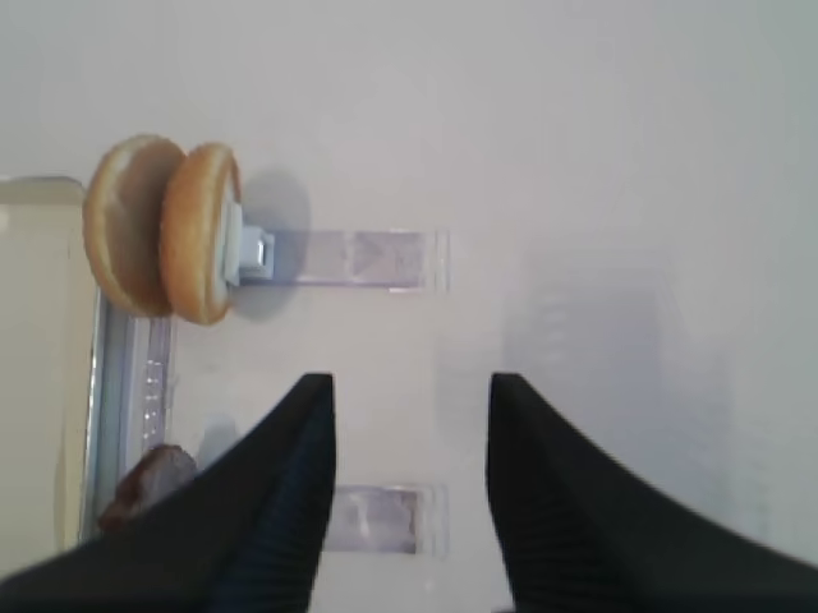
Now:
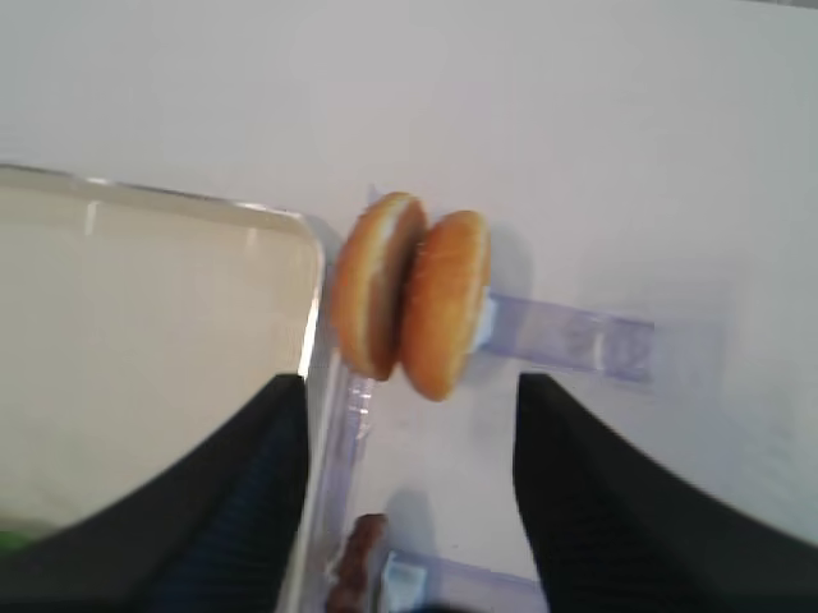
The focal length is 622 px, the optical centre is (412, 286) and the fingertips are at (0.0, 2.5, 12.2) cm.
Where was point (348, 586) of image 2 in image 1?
[121, 500]
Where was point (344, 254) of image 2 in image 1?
[87, 196]
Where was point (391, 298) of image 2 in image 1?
[141, 229]
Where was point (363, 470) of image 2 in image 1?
[174, 416]
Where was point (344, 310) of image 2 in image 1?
[92, 246]
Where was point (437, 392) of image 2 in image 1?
[195, 311]
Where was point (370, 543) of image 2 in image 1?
[148, 466]
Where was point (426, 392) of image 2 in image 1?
[189, 315]
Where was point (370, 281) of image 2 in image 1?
[106, 210]
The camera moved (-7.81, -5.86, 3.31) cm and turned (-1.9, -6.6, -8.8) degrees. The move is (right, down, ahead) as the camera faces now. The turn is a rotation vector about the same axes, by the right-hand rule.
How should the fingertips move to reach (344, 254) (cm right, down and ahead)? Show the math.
In image 1: (87, 196)
Lens distortion: small
With the camera's turn undone = (87, 196) rotated by (1.9, 6.6, 8.8) degrees = (189, 139)
Shift in x = 189 - 344 = -155 px
Pixels from centre = 189 - 412 = -223 px
Depth = (focal length * move right - pixels from centre * move ahead) / shift = (622 * (-7.81) - (-223) * 3.31) / (-155) = (-4857.82 - (-738.13)) / (-155) = -4119.69 / (-155) = 26.6 cm
Right of the camera = (x - centre x) * depth / focal length = (344 - 412) * 26.6 / 622 = -2.9 cm
Down from the camera = (y - centre y) * depth / focal length = (254 - 286) * 26.6 / 622 = -1.4 cm
From the fingertips = (right, down, depth) - fingertips = (-2.9, -1.4, 26.6) - (0.0, 2.5, 12.2) = (-2.9, -3.9, 14.4) cm
Is that point where the fingertips would close? no
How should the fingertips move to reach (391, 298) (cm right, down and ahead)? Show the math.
In image 1: (141, 229)
Lens distortion: small
With the camera's turn undone = (141, 229) rotated by (1.9, 6.6, 8.8) degrees = (234, 177)
Shift in x = 234 - 391 = -157 px
Pixels from centre = 234 - 412 = -178 px
Depth = (focal length * move right - pixels from centre * move ahead) / shift = (622 * (-7.81) - (-178) * 3.31) / (-157) = (-4857.82 - (-589.18)) / (-157) = -4268.64 / (-157) = 27.2 cm
Right of the camera = (x - centre x) * depth / focal length = (391 - 412) * 27.2 / 622 = -0.9 cm
Down from the camera = (y - centre y) * depth / focal length = (298 - 286) * 27.2 / 622 = 0.5 cm
From the fingertips = (right, down, depth) - fingertips = (-0.9, 0.5, 27.2) - (0.0, 2.5, 12.2) = (-0.9, -2.0, 15.0) cm
Is that point where the fingertips would close? no
